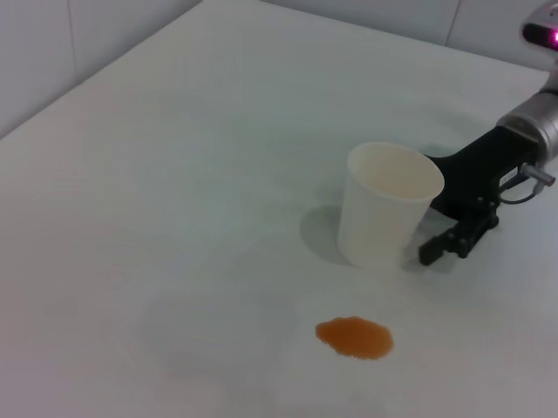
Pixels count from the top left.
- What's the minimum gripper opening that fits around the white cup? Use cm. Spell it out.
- Six centimetres.
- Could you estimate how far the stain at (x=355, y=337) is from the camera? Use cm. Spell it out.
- Thirty-seven centimetres.
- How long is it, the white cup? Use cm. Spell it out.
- Ten centimetres.
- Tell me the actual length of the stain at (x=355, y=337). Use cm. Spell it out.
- Five centimetres.
